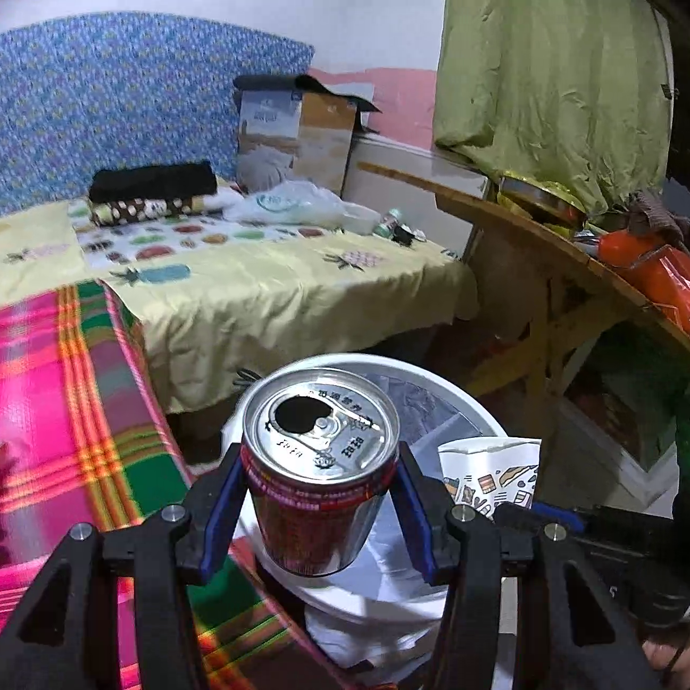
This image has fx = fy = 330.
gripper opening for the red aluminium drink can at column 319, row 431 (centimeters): 4.5
